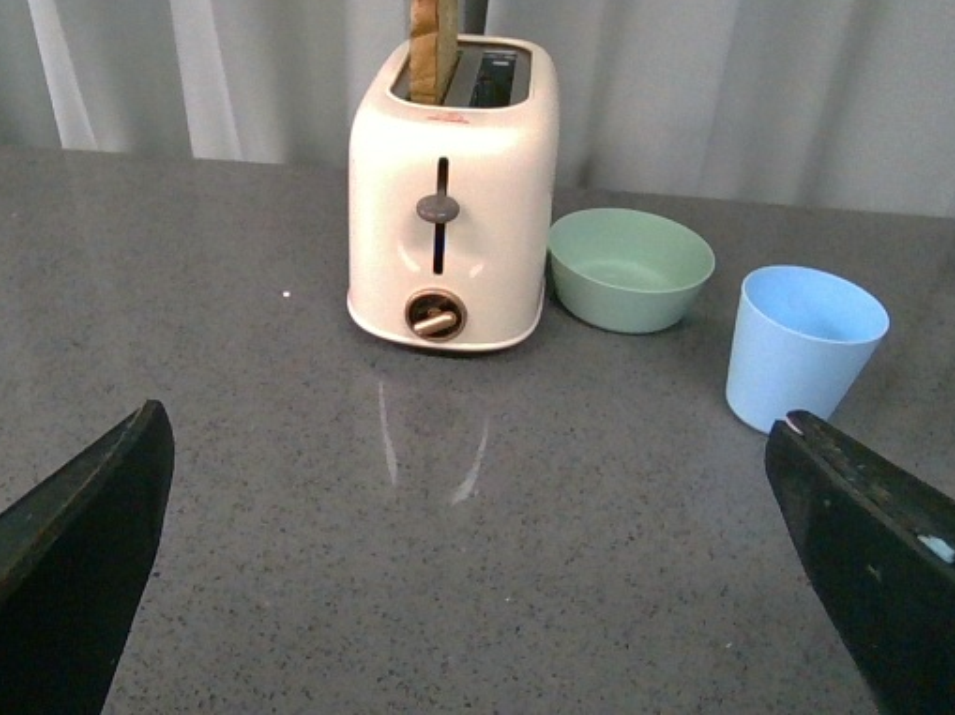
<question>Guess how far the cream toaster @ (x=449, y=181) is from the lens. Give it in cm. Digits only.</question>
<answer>42.7</answer>
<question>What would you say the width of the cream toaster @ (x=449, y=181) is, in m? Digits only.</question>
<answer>0.122</answer>
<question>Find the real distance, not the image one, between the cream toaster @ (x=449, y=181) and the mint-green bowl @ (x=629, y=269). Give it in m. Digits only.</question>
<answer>0.235</answer>
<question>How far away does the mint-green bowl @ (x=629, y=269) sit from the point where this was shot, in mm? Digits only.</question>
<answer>597</answer>
